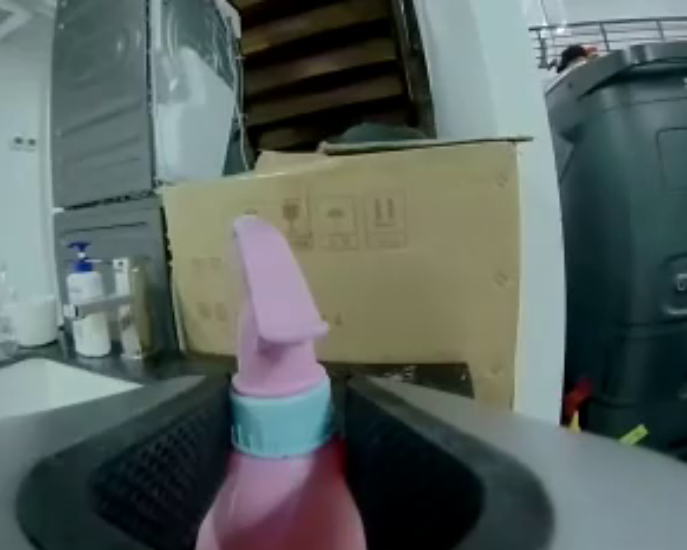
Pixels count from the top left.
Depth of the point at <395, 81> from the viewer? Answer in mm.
Around 1947 mm.
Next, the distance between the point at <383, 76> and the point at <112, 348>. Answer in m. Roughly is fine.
Around 2.03 m.
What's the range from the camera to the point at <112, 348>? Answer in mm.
Around 570 mm.
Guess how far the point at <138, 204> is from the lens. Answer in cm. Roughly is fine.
Around 84 cm.
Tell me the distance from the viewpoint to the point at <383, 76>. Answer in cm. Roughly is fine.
Around 195 cm.
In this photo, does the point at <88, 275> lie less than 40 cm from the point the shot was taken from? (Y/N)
N.
